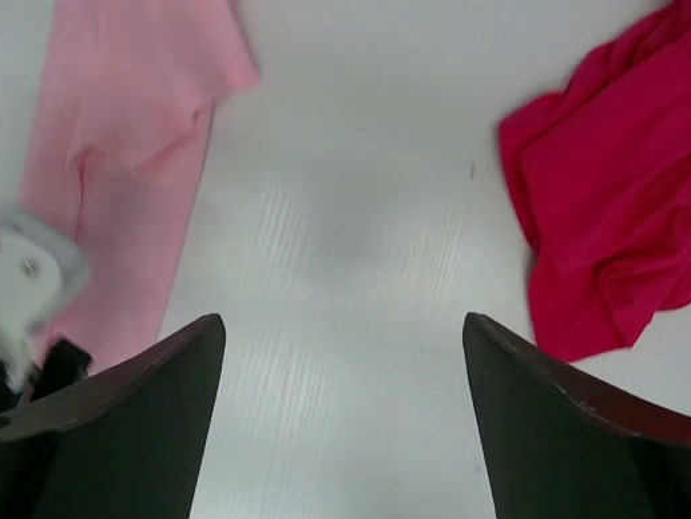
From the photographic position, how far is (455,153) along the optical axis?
39.2 centimetres

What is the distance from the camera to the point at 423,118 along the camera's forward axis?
0.389m

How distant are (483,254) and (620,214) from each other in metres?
0.099

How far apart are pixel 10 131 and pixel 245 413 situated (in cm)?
27.8

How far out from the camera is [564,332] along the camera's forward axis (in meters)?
0.402

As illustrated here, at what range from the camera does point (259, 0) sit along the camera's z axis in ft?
1.237

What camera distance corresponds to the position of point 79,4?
37.3 cm

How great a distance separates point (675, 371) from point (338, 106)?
34.1 centimetres

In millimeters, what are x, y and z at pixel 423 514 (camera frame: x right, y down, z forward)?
(65, 212, 430)

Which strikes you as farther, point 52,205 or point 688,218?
point 52,205

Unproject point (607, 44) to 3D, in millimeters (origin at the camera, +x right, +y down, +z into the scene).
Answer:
(191, -157, 378)

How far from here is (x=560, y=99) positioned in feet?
1.217

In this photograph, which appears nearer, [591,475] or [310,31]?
[591,475]

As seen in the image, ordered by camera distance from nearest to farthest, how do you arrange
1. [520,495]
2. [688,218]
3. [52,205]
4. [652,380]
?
[520,495] → [688,218] → [52,205] → [652,380]

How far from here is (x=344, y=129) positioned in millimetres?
389

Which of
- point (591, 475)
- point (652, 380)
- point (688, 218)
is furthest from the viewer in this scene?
point (652, 380)

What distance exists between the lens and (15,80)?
381 mm

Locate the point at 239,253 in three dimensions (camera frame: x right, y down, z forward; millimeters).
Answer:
(-81, -5, 400)

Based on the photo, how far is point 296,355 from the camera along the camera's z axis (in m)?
0.411

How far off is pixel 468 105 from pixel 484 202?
0.242 feet

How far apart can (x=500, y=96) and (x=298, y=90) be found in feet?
0.492

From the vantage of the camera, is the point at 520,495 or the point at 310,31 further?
the point at 310,31

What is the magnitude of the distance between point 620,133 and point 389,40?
0.174m
